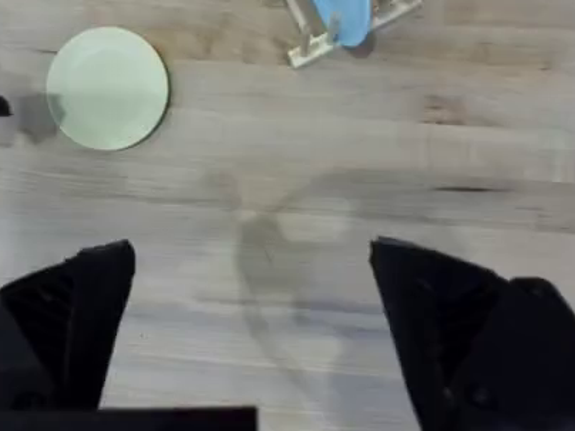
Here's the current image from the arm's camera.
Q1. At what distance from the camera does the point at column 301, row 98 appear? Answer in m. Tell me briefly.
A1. Roughly 0.485 metres from the viewpoint.

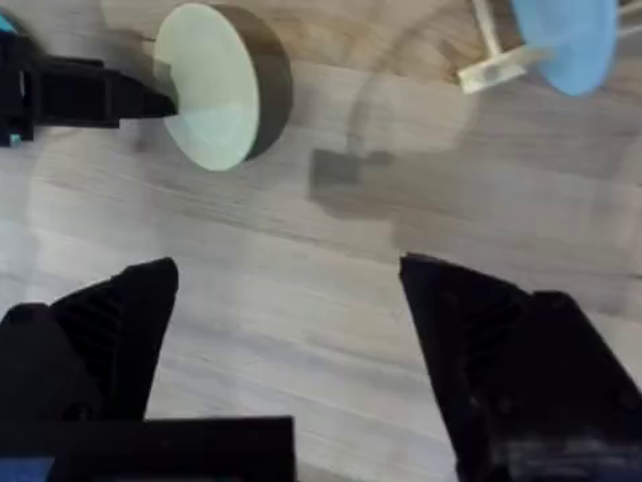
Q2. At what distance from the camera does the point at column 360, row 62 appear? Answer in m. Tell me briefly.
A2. Roughly 0.342 metres from the viewpoint.

